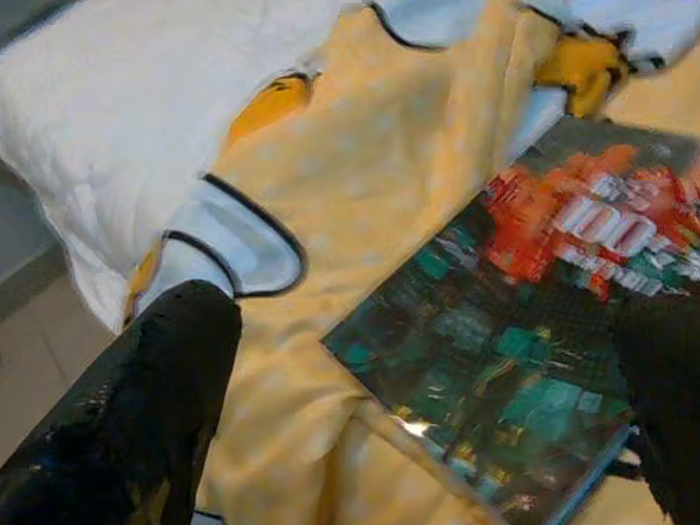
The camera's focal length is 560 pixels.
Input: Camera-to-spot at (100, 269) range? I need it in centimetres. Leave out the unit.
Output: 60.2
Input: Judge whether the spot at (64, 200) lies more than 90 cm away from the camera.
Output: no
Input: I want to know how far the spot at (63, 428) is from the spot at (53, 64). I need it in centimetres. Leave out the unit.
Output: 102.4
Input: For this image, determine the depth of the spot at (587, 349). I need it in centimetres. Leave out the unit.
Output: 22.8
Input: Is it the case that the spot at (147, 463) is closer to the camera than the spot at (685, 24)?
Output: yes
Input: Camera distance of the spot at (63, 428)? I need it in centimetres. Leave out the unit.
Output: 6.2
